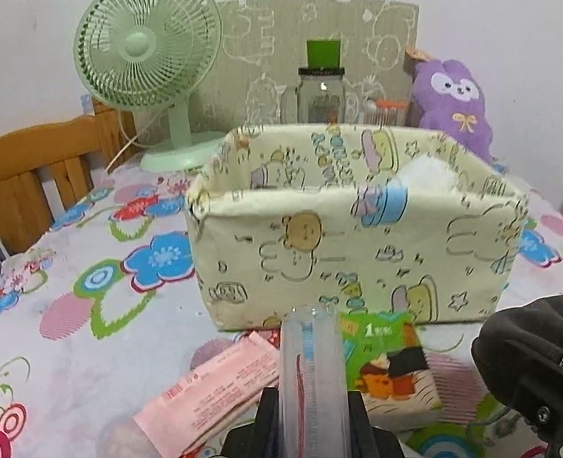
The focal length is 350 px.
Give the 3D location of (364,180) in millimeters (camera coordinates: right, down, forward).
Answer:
(75, -46, 315)

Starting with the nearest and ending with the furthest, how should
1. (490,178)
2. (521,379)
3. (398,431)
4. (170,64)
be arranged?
(521,379), (398,431), (490,178), (170,64)

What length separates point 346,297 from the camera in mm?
202

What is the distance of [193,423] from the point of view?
15.7 cm

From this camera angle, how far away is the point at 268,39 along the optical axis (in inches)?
23.55

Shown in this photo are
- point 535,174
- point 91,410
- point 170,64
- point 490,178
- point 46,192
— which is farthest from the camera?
point 46,192

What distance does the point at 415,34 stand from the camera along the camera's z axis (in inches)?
22.25

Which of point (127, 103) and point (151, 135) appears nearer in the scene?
point (127, 103)

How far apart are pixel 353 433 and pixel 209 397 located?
0.113 meters

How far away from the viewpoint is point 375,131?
298mm

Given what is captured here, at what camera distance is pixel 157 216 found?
0.392 m

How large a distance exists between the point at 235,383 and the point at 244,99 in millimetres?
590

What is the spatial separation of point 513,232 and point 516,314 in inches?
3.54

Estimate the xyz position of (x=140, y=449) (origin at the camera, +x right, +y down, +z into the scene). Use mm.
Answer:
(-80, 114, 151)

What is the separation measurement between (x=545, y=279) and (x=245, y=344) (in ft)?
0.890

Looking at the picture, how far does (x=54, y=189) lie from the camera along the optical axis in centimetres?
74.1

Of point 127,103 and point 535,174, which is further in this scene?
point 535,174

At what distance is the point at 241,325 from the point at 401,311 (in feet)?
0.336

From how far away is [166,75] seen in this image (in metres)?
0.434

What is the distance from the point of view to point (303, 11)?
566mm

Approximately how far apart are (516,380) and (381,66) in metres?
0.643

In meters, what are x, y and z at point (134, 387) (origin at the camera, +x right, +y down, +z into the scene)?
(-0.094, 0.093, 0.188)
